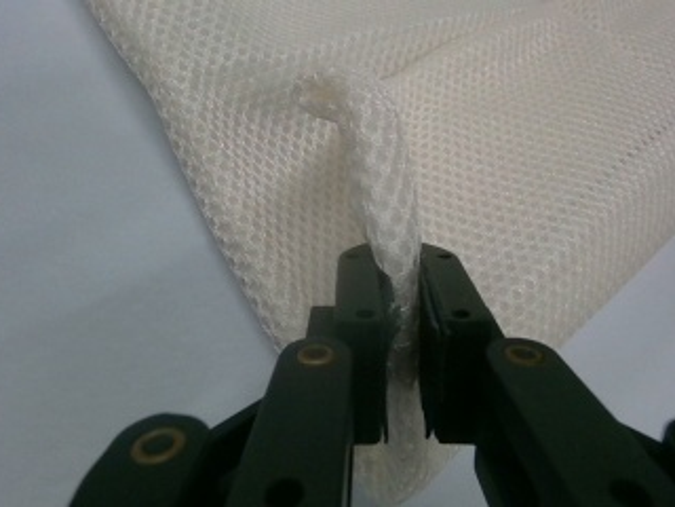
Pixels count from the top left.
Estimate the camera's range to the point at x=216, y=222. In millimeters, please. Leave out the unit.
125
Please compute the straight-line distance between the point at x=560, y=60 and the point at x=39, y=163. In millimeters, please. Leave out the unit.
222
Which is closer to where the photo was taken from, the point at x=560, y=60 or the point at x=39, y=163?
point at x=39, y=163
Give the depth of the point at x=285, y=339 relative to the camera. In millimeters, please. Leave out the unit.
118
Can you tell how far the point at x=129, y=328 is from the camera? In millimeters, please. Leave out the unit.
123
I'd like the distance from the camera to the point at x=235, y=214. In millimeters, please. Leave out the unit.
124
